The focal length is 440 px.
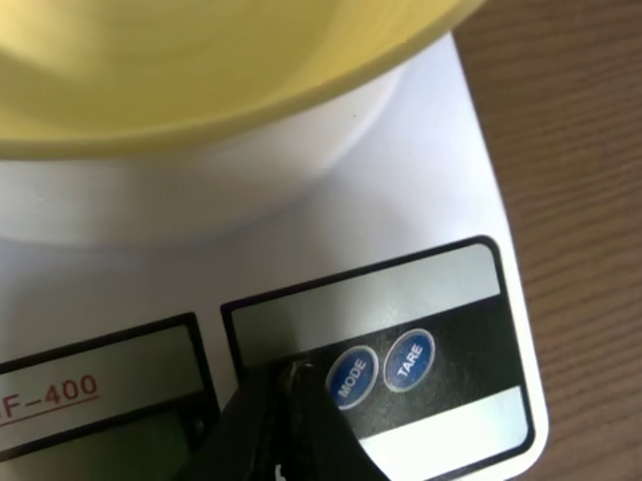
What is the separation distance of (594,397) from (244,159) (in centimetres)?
12.5

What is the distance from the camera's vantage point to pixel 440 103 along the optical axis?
10.9 centimetres

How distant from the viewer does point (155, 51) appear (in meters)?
0.089

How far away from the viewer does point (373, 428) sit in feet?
0.335

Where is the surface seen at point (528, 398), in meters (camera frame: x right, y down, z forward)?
(0.052, 0.040, 0.113)

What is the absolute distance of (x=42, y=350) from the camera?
0.083 metres

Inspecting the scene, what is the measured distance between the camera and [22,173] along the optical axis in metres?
0.079

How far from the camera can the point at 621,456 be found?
137 millimetres

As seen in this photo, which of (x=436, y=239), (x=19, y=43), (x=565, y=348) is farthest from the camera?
(x=565, y=348)

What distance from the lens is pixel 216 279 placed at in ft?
0.303

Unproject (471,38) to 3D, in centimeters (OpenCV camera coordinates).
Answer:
(4.7, -6.4, 14.0)

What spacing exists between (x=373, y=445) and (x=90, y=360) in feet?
0.217

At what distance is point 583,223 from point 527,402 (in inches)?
2.46

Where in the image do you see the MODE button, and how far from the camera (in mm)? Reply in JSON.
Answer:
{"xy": [352, 377], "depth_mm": 101}

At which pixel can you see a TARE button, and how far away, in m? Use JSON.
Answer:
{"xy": [409, 360], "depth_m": 0.104}

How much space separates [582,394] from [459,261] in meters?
0.067

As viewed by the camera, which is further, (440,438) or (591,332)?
(591,332)

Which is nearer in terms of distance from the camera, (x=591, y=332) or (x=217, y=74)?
(x=217, y=74)

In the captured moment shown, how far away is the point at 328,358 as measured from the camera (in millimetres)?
99
